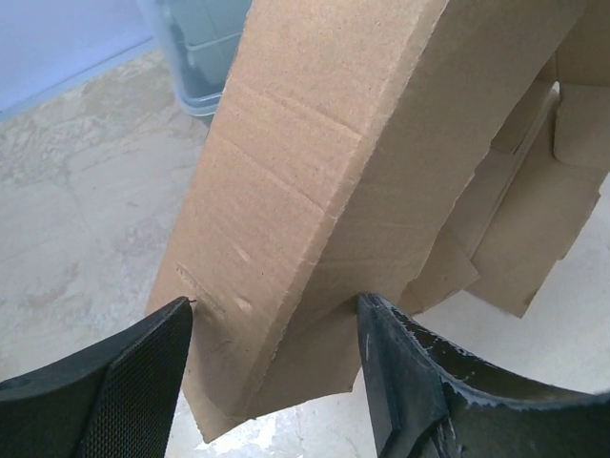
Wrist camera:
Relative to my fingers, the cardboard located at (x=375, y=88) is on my right.
